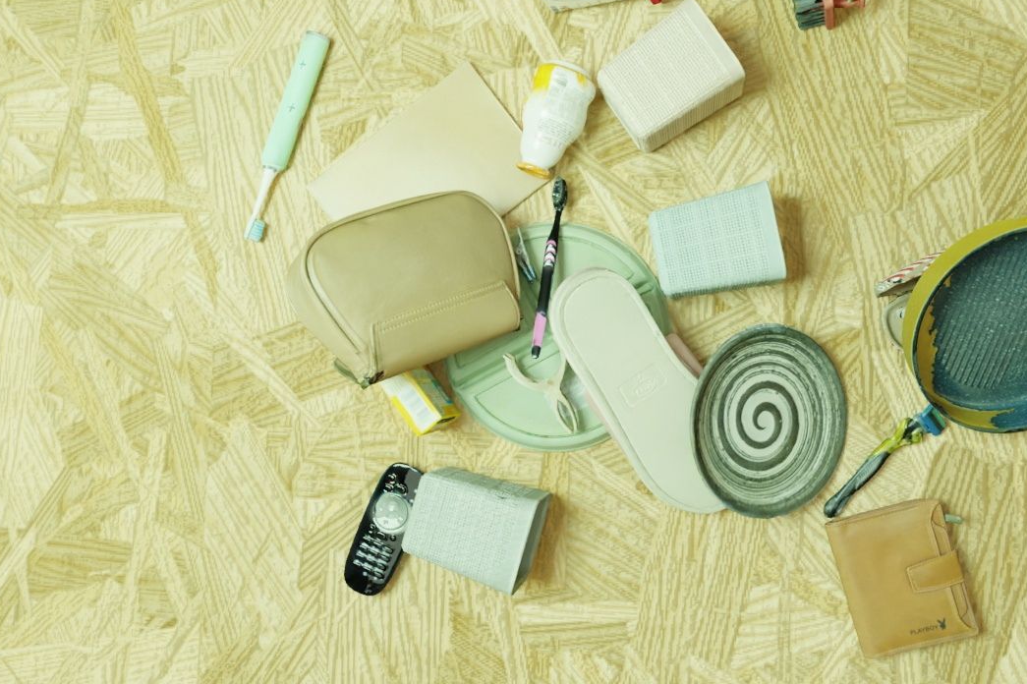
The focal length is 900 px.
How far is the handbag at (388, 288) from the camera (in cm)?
80.9
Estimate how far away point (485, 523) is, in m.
0.811
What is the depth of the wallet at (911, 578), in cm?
83.9
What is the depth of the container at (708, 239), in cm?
84.0
